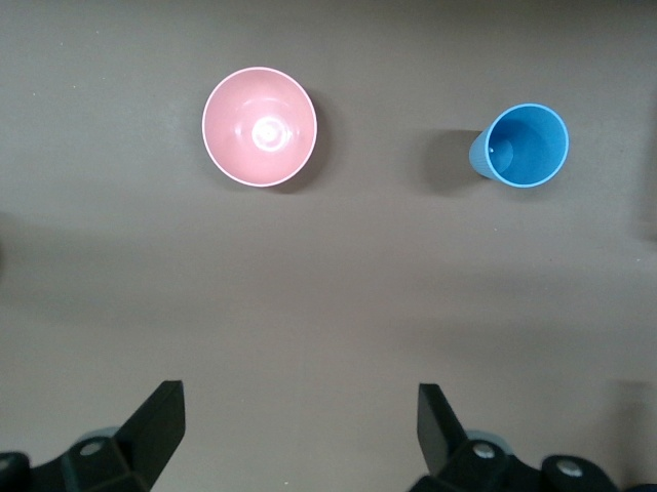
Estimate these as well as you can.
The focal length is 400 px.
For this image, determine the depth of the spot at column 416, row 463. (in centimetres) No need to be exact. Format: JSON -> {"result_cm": 57}
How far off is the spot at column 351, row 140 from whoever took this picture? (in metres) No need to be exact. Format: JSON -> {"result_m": 0.50}
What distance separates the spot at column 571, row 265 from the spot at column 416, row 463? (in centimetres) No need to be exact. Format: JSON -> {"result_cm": 35}
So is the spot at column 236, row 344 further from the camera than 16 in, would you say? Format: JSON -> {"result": true}
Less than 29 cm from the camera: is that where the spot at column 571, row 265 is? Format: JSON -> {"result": false}
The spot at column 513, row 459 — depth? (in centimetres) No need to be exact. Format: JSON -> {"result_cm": 10}
